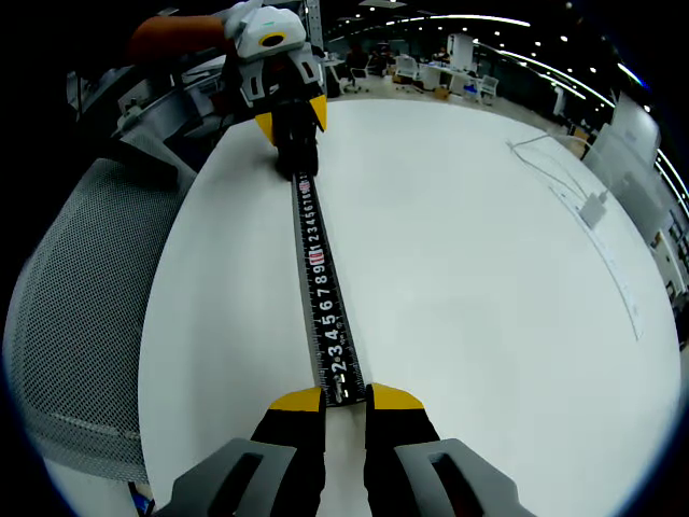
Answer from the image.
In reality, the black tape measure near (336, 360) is 1 inch wide.
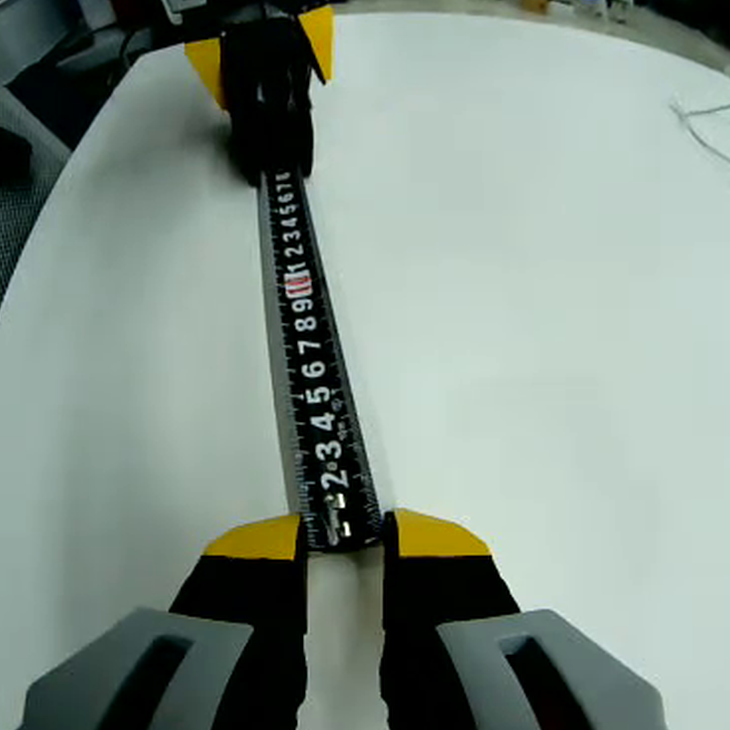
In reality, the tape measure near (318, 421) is 1 inch wide.
